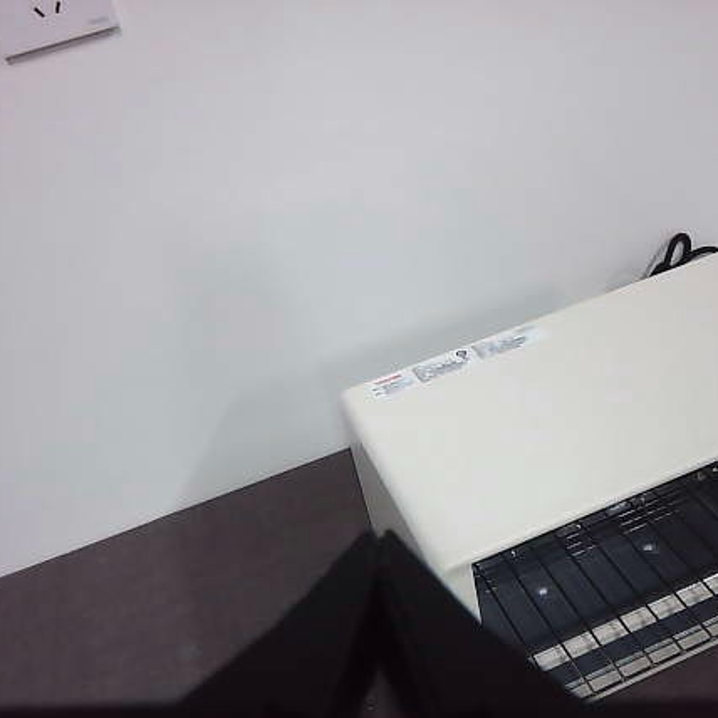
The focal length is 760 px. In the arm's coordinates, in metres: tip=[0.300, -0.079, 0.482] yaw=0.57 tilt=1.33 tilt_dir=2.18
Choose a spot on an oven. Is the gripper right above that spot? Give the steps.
Oven: at (638, 473)
Spot straight below the gripper: below the picture
Error right in the picture ≈ 0.124 m
Error up in the picture ≈ 0.289 m
Picture right, in the arm's axes = (cos(yaw), sin(yaw)) = (cos(0.57), sin(0.57)) = (0.842, 0.540)
Picture up, in the arm's axes = (-sin(yaw), cos(yaw)) = (-0.540, 0.842)
Move = error right * picture right + error up * picture up = 0.124 * (0.842, 0.540) + 0.289 * (-0.540, 0.842) = (-0.052, 0.310) m
New position = tip + move = (0.300, -0.079) + (-0.052, 0.310) = (0.248, 0.231) m
Length of the move = sqrt((-0.052)^2 + 0.310^2) = 0.314 m
Lined up (within 0.02 m)? 0.314 >= 0.02, so no
